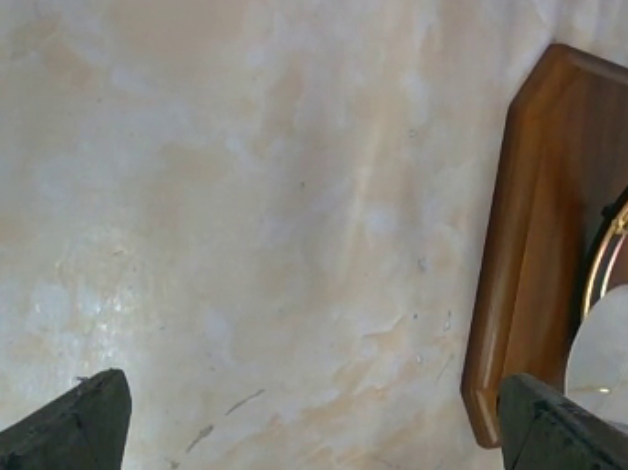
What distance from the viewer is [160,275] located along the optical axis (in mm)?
253

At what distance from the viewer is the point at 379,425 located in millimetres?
337

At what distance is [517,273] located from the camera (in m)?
0.364

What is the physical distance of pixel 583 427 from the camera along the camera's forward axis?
0.109m

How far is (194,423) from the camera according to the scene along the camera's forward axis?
271mm

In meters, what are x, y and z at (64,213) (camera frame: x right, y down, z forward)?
(-0.079, -0.007, 0.228)

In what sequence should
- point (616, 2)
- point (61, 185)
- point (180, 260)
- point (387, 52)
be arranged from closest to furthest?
point (61, 185) → point (180, 260) → point (387, 52) → point (616, 2)

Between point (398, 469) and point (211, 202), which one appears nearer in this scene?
point (211, 202)

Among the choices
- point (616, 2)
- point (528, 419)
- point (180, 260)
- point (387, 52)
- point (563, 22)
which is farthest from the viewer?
point (616, 2)

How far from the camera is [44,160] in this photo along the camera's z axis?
0.730 ft

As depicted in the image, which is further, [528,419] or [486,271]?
[486,271]

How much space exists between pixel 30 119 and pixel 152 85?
0.138ft

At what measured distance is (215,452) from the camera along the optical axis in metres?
0.279

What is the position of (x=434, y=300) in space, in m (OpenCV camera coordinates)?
(0.059, 0.032, 0.347)

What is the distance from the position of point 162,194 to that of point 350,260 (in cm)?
9.4

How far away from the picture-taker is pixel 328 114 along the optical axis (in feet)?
0.947

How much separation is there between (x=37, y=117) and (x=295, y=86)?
9.8cm

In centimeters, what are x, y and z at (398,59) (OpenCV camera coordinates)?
(3.5, -7.3, 30.8)

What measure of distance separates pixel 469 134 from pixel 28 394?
0.740 ft

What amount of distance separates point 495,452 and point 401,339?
11.8 cm

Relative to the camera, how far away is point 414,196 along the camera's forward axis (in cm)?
32.7

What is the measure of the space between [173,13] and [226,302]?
0.104 m

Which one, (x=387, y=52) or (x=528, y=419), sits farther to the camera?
(x=387, y=52)
